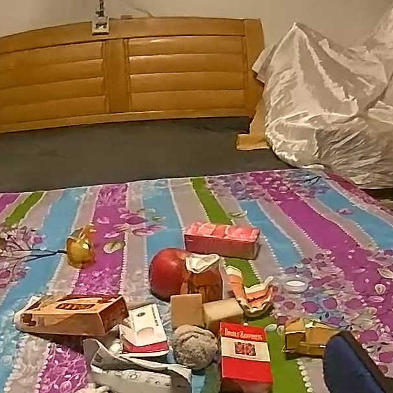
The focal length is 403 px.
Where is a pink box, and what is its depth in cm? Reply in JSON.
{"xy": [221, 239], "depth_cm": 71.0}
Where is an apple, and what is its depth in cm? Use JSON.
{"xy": [169, 272], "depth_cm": 58.6}
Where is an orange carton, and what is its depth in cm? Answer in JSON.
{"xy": [76, 314], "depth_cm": 45.3}
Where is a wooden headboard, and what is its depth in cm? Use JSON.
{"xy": [119, 77], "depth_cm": 192.5}
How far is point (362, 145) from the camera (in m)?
1.31
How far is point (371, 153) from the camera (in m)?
1.30
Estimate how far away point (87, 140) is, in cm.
168.0
